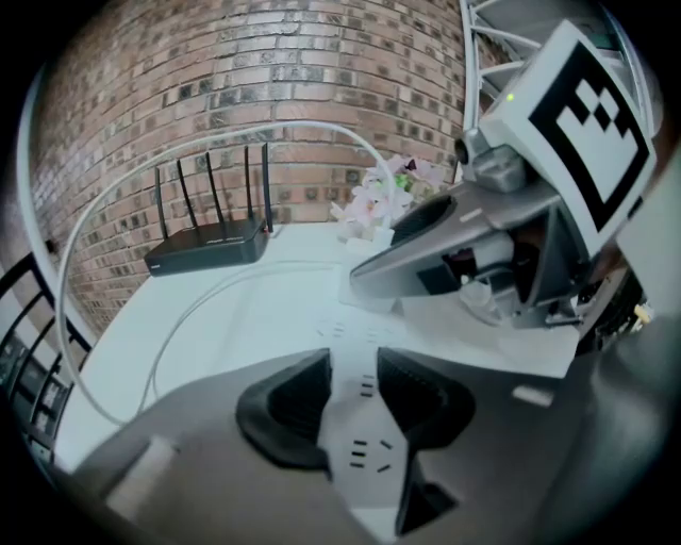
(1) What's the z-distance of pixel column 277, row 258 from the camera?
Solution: It's roughly 29.2 centimetres from the lens.
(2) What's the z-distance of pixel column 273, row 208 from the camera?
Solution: It's roughly 44.4 centimetres from the lens.
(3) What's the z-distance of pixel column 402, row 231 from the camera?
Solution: It's roughly 14.4 centimetres from the lens.
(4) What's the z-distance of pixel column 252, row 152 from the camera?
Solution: It's roughly 34.6 centimetres from the lens.
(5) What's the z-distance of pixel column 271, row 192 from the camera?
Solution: It's roughly 41.8 centimetres from the lens.
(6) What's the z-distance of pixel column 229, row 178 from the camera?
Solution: It's roughly 36.1 centimetres from the lens.
